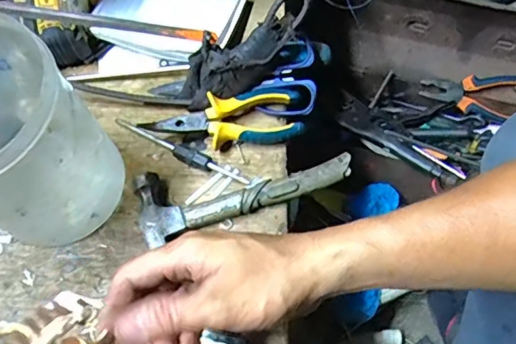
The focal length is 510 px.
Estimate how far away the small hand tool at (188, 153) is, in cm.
51.3
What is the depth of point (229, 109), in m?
0.498
